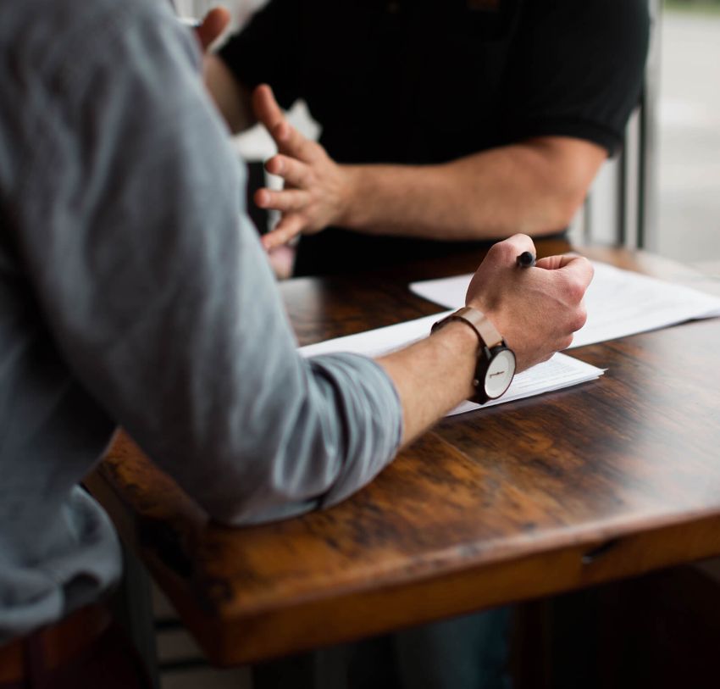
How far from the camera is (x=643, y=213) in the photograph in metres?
2.53

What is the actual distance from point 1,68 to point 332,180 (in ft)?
2.89

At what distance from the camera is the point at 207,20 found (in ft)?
4.32

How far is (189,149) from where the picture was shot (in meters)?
0.56

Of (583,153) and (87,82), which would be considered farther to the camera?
(583,153)

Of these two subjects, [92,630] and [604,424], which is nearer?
[92,630]

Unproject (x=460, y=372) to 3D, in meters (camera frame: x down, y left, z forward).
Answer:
(0.03, -0.09, 0.80)

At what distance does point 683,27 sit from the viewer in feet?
11.5

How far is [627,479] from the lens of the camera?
2.49 ft

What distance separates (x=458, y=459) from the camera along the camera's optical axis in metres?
0.81

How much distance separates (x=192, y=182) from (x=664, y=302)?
2.83ft

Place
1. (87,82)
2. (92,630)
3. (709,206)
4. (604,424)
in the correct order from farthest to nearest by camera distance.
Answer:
(709,206) > (604,424) > (92,630) > (87,82)

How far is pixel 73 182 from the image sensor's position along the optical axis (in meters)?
0.55

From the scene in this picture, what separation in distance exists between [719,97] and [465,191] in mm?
5348

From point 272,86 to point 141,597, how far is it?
3.98ft

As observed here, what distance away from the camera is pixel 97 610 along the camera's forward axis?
743 mm

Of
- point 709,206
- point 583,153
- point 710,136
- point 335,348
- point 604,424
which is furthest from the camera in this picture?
point 710,136

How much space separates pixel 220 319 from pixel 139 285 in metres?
0.06

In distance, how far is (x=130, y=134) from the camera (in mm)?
548

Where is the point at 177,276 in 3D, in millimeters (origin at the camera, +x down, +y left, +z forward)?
(-46, 123, 574)

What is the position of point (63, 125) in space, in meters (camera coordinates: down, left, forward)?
(-0.14, 0.19, 0.54)

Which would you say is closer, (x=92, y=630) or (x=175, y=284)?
(x=175, y=284)

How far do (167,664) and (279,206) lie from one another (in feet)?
3.36
